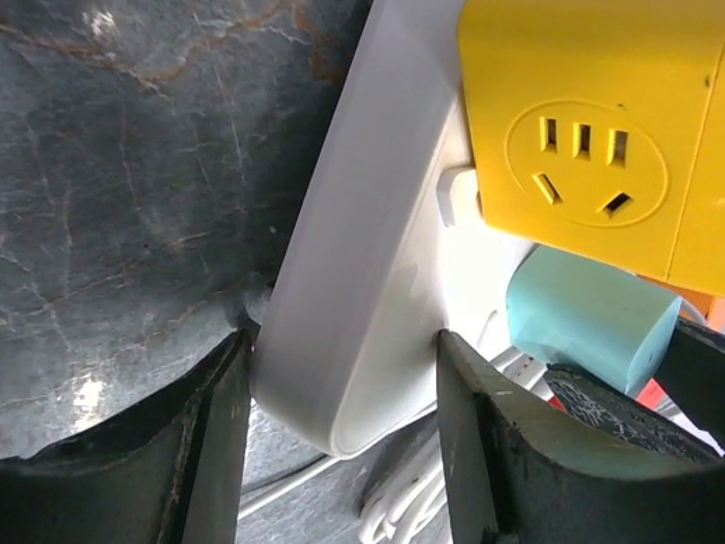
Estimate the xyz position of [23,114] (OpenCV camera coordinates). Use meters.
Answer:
(-0.063, -0.029, 0.100)

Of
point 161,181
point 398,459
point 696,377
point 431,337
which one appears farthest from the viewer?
point 398,459

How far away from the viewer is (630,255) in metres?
0.111

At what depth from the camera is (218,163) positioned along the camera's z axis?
13.0cm

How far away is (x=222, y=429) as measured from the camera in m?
0.107

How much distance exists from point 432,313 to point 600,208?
4.9 centimetres

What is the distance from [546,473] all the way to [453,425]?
0.057 m

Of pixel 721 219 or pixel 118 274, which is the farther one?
pixel 118 274

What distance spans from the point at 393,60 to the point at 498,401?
2.81 inches

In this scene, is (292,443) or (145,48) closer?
(145,48)

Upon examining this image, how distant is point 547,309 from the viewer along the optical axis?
0.540 ft

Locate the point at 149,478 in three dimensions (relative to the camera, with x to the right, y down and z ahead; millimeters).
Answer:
(-27, 26, 69)

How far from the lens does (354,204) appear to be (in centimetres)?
12.0

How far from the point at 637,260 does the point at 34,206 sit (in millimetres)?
122

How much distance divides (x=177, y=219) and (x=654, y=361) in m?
0.149

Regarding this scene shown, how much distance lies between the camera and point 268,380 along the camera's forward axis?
13.2cm

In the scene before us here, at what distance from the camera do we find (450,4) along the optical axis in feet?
0.355

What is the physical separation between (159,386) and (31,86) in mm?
86

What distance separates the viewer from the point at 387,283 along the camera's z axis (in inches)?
4.70

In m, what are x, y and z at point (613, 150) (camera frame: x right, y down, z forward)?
(0.045, -0.022, 0.099)

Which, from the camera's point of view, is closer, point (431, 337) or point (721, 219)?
point (721, 219)

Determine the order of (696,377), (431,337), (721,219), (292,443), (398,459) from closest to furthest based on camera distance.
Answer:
1. (721,219)
2. (431,337)
3. (696,377)
4. (292,443)
5. (398,459)

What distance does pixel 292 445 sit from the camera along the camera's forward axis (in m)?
0.209
